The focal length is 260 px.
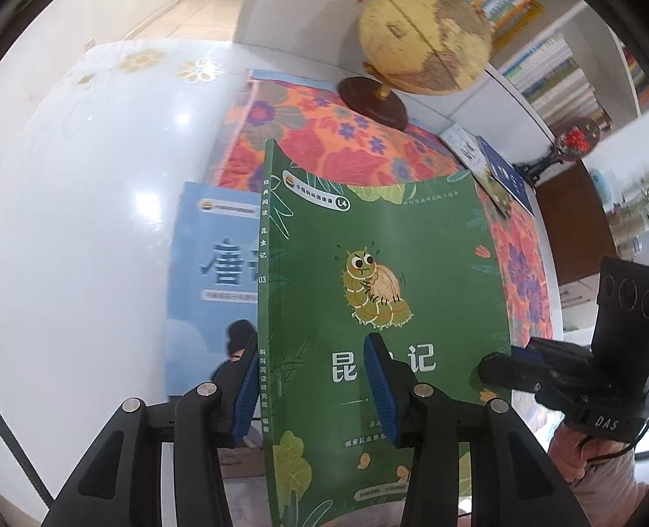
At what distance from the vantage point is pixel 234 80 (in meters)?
0.304

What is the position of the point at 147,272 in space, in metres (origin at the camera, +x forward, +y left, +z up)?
(0.198, 0.159, -0.007)

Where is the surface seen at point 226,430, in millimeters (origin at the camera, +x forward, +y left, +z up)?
(62, 28, -49)

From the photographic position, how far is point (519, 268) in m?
0.440

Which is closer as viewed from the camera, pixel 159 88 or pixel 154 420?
pixel 154 420

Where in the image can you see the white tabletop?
(82, 243)

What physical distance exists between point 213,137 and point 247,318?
221 mm

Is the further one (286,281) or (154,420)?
(286,281)

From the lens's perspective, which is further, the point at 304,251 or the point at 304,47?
the point at 304,47

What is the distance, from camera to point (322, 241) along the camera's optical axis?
0.481 feet

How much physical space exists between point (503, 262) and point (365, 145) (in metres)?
0.333

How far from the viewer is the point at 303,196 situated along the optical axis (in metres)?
0.147

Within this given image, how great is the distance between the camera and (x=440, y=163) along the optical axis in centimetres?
40.9

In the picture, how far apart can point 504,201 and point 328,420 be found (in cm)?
58.2

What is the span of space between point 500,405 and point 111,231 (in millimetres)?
304

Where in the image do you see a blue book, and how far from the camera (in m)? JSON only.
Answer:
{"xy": [215, 286], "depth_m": 0.165}

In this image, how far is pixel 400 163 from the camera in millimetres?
353

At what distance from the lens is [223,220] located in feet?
0.594

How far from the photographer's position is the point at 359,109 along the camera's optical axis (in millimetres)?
363
